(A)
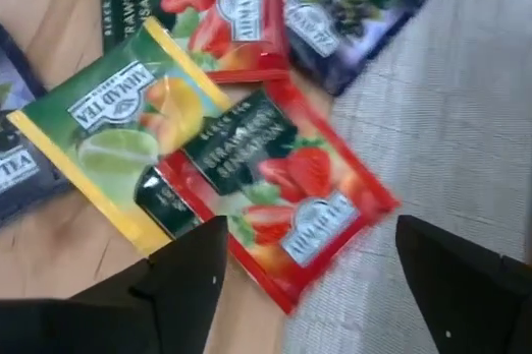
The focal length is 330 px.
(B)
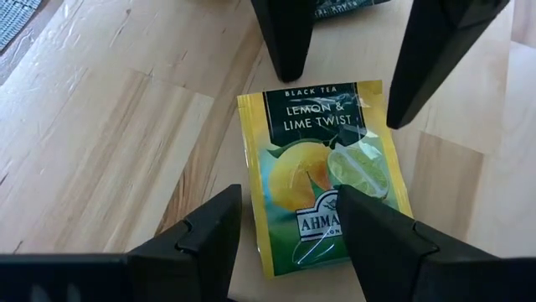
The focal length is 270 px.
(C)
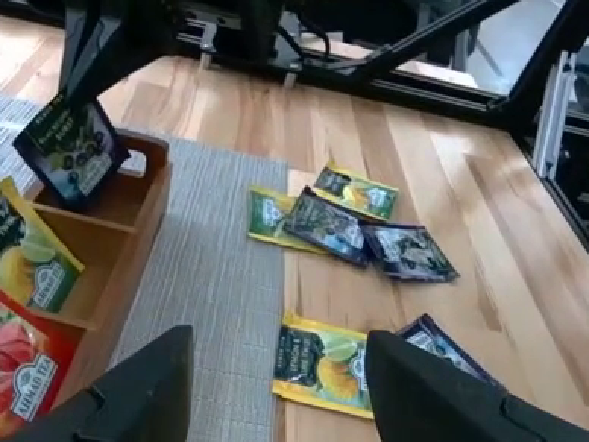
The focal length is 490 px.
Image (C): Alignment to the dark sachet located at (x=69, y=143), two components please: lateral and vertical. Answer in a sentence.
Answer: The offset is 12.2 cm to the left and 2.4 cm up.
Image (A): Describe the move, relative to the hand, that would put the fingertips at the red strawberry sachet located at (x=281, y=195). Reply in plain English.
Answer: Approximately 1.3 cm to the left, 0.2 cm up and 2.0 cm forward.
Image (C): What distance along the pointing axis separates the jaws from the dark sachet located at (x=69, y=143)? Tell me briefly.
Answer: About 21.9 cm.
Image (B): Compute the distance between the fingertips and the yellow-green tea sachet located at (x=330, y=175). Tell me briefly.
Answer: Around 1.7 cm to the yellow-green tea sachet located at (x=330, y=175).
